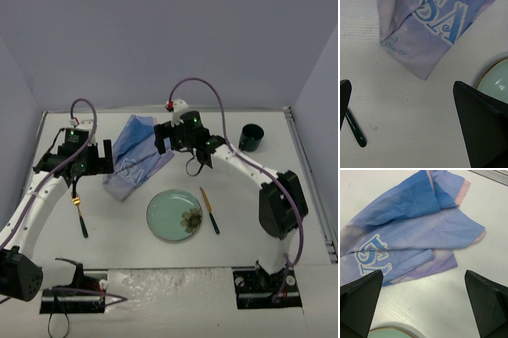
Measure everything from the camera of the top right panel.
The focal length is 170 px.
### Left/right offset of the placemat at (445, 12) with respect to the end effector, in millimeters? Answer in JSON. Positive means right.
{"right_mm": 74}

### Robot self-check: advance 90 millimetres in gripper direction; still short of the placemat at (445, 12)? Answer in JSON.
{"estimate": true}

